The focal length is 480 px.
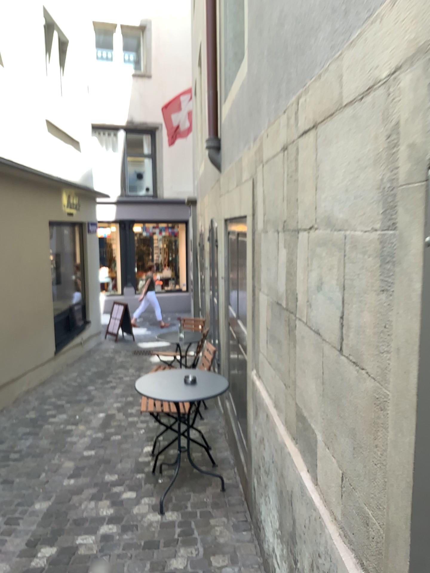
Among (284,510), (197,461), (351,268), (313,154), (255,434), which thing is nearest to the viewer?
(351,268)

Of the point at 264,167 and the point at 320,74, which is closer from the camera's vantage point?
the point at 320,74

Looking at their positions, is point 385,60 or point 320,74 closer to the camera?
point 385,60

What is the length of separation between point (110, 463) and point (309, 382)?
8.62 ft

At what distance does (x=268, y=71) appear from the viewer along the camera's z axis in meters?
2.04

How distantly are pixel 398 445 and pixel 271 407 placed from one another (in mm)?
1260

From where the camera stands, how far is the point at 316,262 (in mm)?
1416

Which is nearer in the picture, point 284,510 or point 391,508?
point 391,508

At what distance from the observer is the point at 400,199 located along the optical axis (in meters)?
0.86

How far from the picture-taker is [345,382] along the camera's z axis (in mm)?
1171

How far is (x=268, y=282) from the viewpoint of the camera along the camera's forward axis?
7.04 ft

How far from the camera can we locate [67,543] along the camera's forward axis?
259cm

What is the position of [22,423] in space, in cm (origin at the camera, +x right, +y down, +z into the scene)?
(-189, 135, 467)

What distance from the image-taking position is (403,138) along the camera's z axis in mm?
841

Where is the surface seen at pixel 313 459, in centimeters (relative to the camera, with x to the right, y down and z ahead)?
(30, 53, 146)

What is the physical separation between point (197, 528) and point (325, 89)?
7.74ft

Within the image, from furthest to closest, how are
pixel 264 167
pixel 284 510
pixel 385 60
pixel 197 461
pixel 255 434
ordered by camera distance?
1. pixel 197 461
2. pixel 255 434
3. pixel 264 167
4. pixel 284 510
5. pixel 385 60

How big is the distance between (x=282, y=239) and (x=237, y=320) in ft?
6.35

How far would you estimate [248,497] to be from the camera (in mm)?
2680

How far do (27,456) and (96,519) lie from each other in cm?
128

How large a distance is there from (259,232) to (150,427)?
2780 mm

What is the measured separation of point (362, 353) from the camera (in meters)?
1.05

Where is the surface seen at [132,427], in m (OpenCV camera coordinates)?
(-0.78, 1.33, 4.48)
